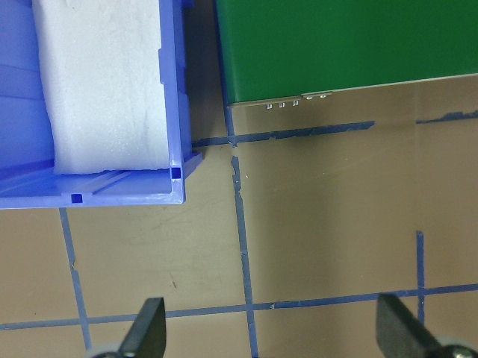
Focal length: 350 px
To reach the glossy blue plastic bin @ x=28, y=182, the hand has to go left.
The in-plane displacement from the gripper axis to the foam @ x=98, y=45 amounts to 17.6 cm left and 18.4 cm up.
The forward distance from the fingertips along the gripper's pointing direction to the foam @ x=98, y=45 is 25.4 cm.
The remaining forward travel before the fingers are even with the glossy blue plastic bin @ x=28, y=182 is 21.5 cm.
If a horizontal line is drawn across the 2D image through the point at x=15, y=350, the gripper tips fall above it.
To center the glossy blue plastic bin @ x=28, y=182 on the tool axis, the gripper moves 24.2 cm left and 3.1 cm up.
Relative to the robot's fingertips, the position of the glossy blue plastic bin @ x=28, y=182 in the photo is higher.
